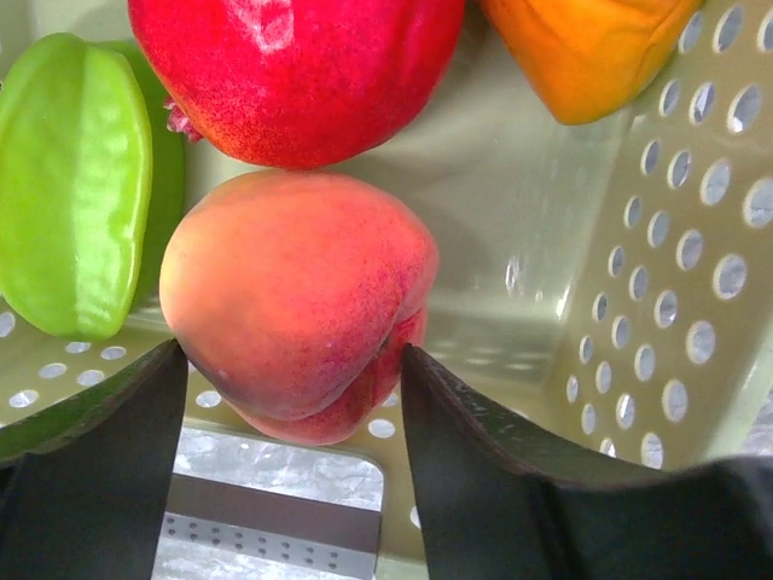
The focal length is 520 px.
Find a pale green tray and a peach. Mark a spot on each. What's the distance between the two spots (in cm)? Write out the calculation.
Pale green tray: at (675, 302), depth ~ 11.8 cm
Peach: at (297, 302), depth ~ 11.8 cm
Difference in the image plane ~ 8.6 cm
Depth difference = 11.8 - 11.8 = 0.0 cm
Total distance = sqrt(difference in the image plane**2 + depth difference**2) = sqrt(8.6**2 + 0.0**2) = 8.6 cm
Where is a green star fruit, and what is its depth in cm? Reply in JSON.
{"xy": [67, 199], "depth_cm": 14.7}
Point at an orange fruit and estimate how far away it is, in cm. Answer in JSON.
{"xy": [579, 54], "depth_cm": 11.6}
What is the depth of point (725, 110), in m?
0.108
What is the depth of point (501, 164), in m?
0.164
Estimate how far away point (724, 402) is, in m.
0.099
